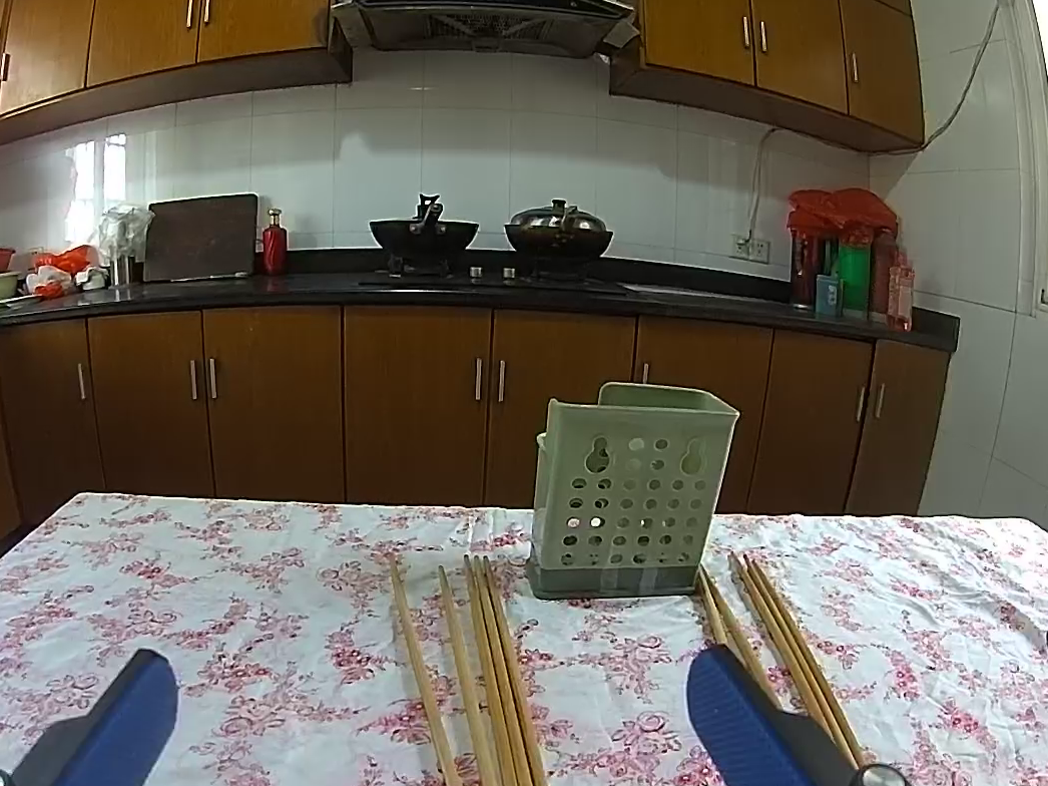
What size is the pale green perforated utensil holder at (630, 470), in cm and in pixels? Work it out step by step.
Actual size: about 15.0 cm
Opposite edges: (624, 595), (641, 384)
Apparent size = sqrt((641 - 624)^2 + (595 - 384)^2) = 212 px
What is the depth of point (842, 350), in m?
1.440
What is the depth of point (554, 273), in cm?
166.0
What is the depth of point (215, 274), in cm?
185.3
